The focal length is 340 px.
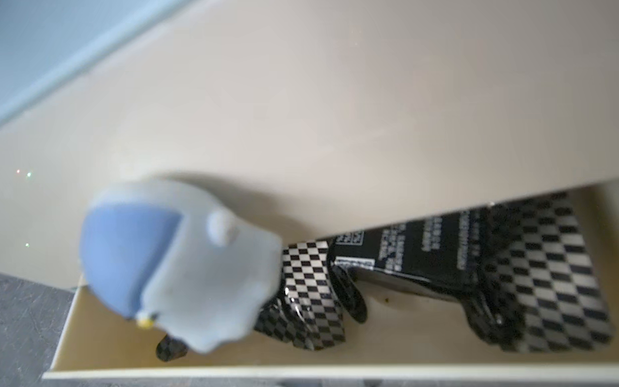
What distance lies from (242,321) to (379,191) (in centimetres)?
3.3

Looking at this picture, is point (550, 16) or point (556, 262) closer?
point (550, 16)

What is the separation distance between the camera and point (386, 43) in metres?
0.037

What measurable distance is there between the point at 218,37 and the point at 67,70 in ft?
0.071

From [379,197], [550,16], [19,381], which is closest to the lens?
[550,16]

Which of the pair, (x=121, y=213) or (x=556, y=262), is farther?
(x=556, y=262)

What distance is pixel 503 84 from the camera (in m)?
0.039

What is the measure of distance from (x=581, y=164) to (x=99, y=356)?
149 mm

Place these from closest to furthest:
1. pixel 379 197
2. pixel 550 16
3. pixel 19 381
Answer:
pixel 550 16 < pixel 379 197 < pixel 19 381

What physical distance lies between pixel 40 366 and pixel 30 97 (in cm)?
34.9

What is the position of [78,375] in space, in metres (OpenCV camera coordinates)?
(-0.080, 0.059, 0.113)

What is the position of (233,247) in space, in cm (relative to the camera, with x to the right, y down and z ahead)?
(-1.3, 0.9, 5.7)

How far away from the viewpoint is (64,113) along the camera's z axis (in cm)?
4.7

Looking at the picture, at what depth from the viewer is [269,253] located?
0.063 metres

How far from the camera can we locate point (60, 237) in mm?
80

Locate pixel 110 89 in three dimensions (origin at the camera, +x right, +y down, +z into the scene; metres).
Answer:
(-0.025, -0.012, 0.043)

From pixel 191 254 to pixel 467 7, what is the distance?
1.81 inches

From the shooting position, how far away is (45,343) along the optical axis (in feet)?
0.982

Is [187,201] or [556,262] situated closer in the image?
[187,201]

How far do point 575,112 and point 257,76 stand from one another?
0.039 meters

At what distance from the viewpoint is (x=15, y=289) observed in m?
0.370

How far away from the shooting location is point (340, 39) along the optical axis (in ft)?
0.120

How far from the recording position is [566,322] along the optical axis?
0.075m
